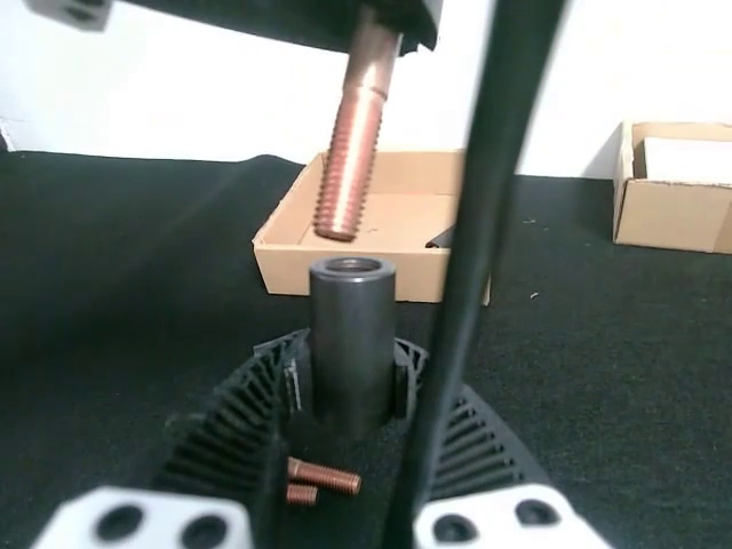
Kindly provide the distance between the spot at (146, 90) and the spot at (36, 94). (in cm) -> approx. 15.4 cm
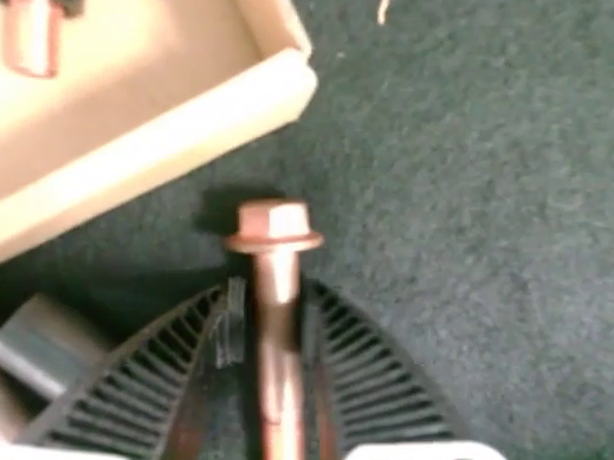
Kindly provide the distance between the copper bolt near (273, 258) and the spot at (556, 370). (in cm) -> approx. 7.2 cm
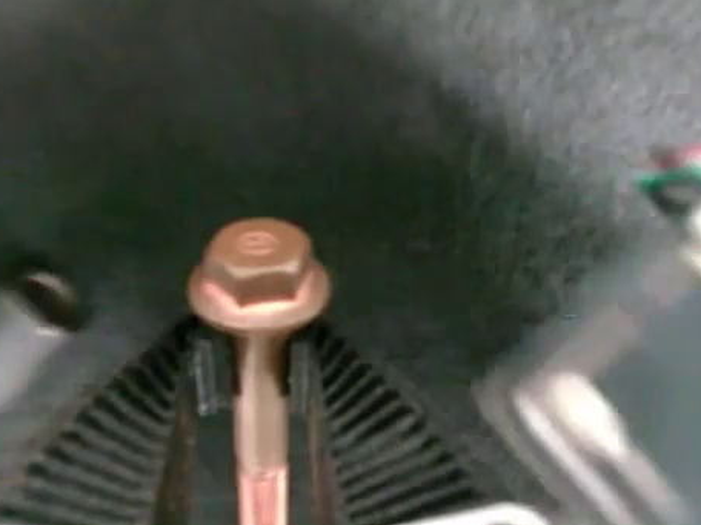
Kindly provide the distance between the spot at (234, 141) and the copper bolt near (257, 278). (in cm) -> approx. 3.1 cm
